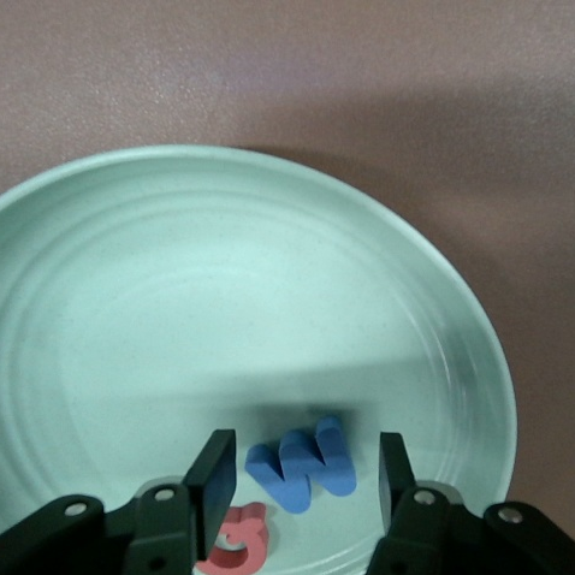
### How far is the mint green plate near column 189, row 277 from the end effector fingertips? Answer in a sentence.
From the fingertips, the distance to the mint green plate near column 189, row 277 comes to 7.9 centimetres.

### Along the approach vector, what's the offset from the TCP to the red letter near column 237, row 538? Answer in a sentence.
The forward offset of the red letter near column 237, row 538 from the gripper's fingertips along the gripper's axis is 2.0 centimetres.

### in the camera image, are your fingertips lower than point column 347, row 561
No.

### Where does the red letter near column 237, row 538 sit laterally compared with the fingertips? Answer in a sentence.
To line the gripper up with the red letter near column 237, row 538, it needs to move 2.9 centimetres left.

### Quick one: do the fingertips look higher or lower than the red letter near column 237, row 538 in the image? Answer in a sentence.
In the image, the fingertips appear higher than the red letter near column 237, row 538.

